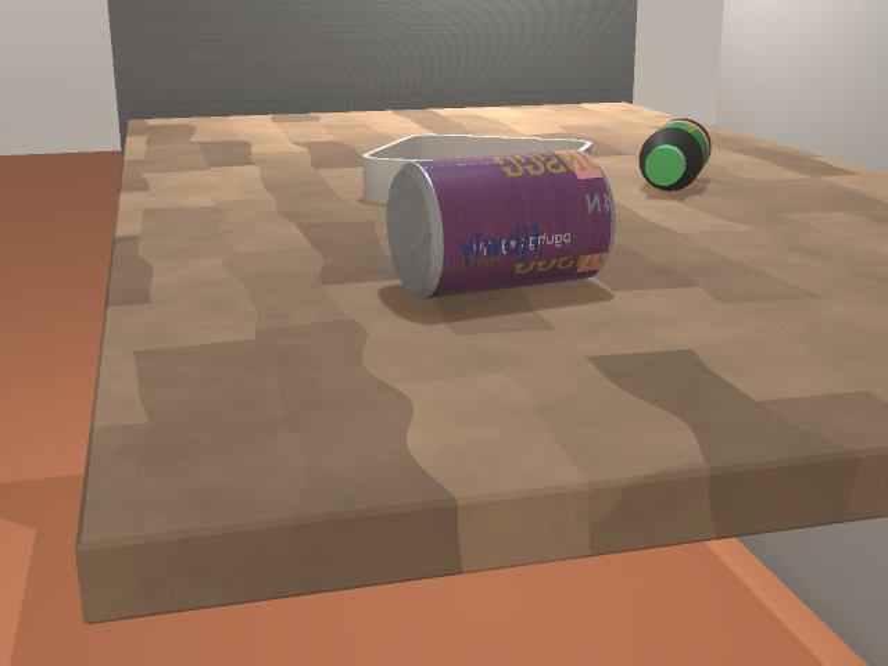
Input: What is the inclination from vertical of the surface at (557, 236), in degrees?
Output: 3
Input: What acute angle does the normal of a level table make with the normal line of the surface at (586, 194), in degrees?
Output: 60
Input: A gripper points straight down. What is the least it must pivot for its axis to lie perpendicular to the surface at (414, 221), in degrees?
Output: 90
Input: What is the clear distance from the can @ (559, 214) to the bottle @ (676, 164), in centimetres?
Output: 22.6
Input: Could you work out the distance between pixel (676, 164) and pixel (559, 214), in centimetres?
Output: 30.2
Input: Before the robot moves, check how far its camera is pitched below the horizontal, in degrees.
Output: 18
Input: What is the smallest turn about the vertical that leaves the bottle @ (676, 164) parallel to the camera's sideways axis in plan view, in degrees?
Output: 71
